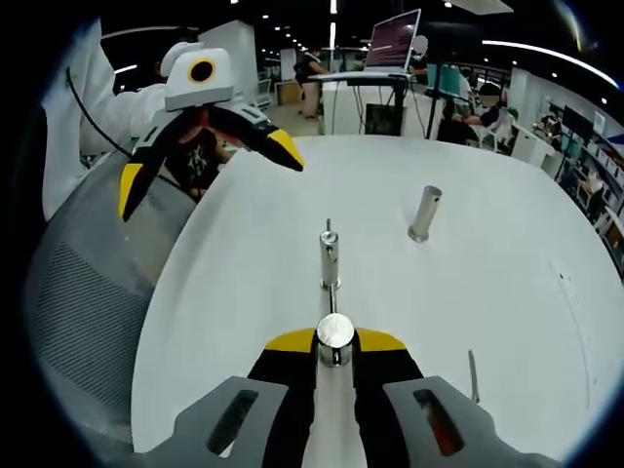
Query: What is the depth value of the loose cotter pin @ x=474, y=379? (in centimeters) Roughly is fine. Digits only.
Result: 11
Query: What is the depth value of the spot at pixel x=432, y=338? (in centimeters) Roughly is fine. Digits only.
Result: 15
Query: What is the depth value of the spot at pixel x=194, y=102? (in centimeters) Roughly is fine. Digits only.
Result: 15
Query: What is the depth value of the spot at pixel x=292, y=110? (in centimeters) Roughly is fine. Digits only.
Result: 403
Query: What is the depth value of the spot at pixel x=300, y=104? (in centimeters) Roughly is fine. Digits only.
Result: 417
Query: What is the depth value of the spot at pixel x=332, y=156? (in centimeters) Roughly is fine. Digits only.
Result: 39
